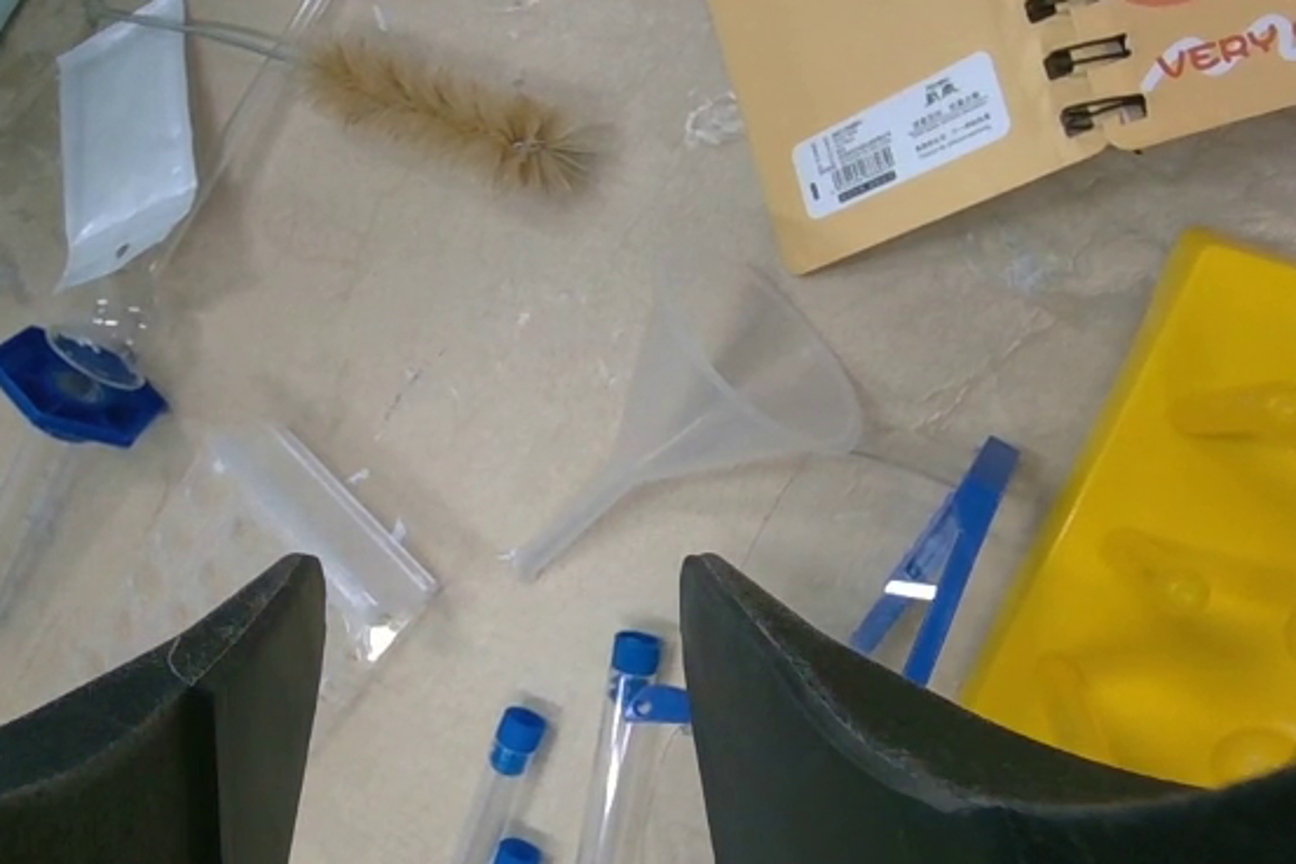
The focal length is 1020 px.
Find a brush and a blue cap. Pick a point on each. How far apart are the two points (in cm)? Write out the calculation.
Brush: at (399, 97), depth ≈ 30.5 cm
Blue cap: at (516, 862), depth ≈ 29.1 cm
Offset in the image plane ≈ 22.8 cm
Depth offset = 30.5 - 29.1 = 1.4 cm
Straight-line distance = sqrt(offset in the image plane^2 + depth offset^2) = sqrt(22.8^2 + 1.4^2) = 22.8 cm
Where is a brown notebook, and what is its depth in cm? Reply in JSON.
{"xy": [978, 33], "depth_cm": 22.0}
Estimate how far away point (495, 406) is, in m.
0.298
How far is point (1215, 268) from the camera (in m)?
0.212
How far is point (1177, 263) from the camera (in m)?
0.221
